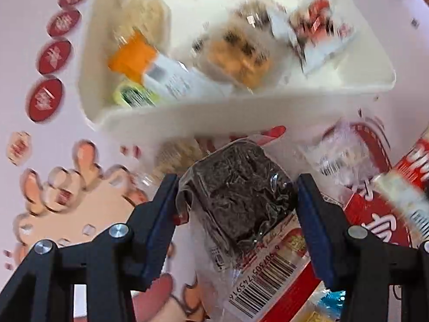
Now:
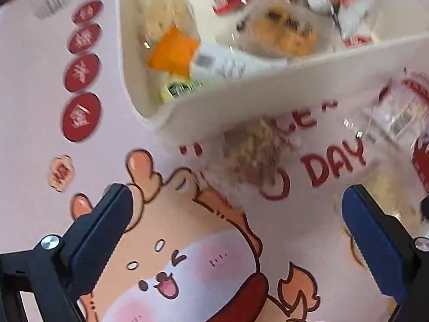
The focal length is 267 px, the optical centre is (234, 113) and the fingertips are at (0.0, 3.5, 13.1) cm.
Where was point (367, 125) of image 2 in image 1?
[298, 162]
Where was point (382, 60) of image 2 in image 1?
[333, 102]
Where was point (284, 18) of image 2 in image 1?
[241, 43]
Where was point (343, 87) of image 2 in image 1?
[288, 119]
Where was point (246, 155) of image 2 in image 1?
[172, 169]
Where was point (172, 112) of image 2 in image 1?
[111, 120]
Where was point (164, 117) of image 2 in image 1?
[104, 123]
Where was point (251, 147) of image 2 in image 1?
[178, 163]
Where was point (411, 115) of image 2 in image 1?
[345, 162]
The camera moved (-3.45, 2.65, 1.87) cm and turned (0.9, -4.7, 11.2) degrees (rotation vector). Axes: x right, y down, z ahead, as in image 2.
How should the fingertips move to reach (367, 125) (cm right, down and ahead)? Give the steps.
In image 1: (298, 162)
Lens distortion: too large to triangulate
Depth ~ 23.6 cm
Right of the camera ~ 12.9 cm
Down from the camera ~ 1.1 cm
From the fingertips = (right, down, depth) - fingertips = (12.9, 1.1, 23.6) - (0.0, 3.5, 13.1) = (12.9, -2.4, 10.5) cm
Between the fingers? no
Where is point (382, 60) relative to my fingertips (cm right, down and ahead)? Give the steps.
In image 1: (333, 102)
Lens distortion: too large to triangulate
Depth ~ 23.0 cm
Right of the camera ~ 14.6 cm
Down from the camera ~ -5.2 cm
From the fingertips = (right, down, depth) - fingertips = (14.6, -5.2, 23.0) - (0.0, 3.5, 13.1) = (14.6, -8.7, 9.9) cm
Between the fingers? no
